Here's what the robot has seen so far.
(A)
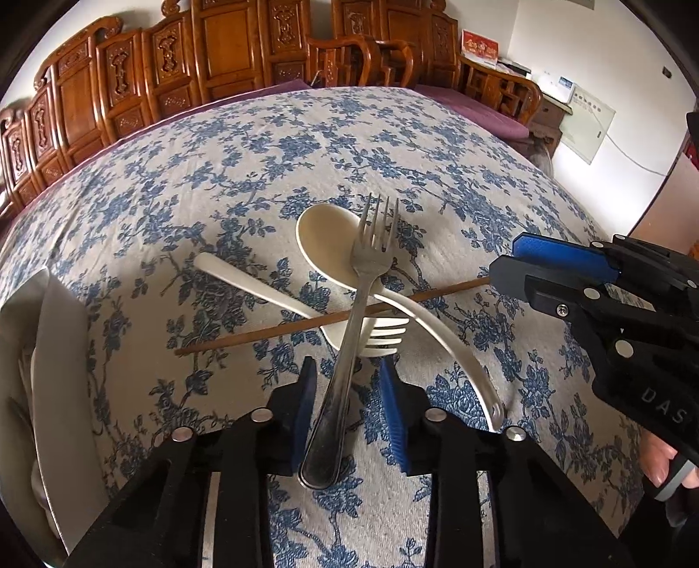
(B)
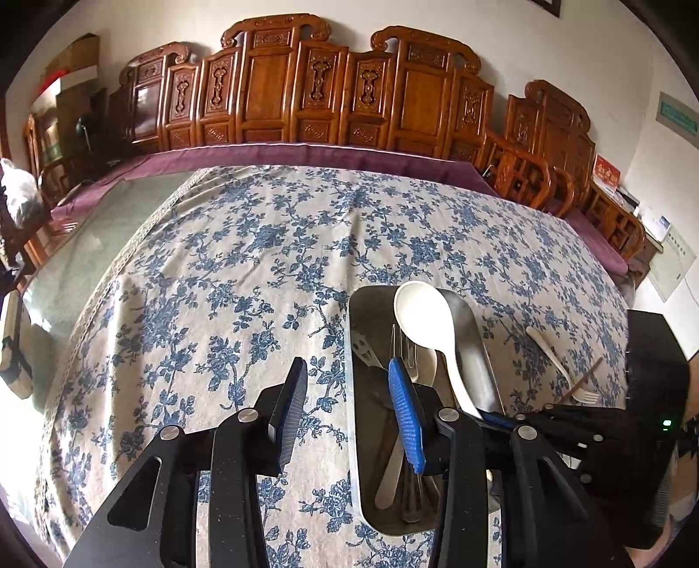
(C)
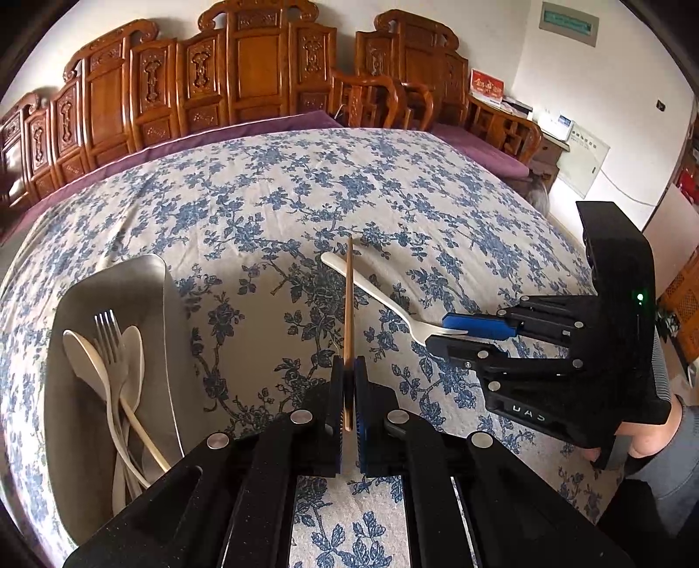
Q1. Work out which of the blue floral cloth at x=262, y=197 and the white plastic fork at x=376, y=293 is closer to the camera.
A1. white plastic fork

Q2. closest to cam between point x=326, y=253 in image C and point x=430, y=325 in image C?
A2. point x=430, y=325 in image C

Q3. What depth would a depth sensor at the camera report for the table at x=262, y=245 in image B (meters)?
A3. 0.357

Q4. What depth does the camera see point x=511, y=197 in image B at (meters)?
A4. 0.856

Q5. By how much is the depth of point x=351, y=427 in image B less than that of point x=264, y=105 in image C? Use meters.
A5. 0.733

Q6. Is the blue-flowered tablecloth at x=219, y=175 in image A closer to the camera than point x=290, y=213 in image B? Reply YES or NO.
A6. YES

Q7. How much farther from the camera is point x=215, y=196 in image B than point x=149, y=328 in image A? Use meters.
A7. 0.304

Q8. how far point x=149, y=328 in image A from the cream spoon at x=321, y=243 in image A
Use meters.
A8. 0.128

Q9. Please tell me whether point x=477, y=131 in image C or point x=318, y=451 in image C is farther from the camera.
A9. point x=477, y=131 in image C

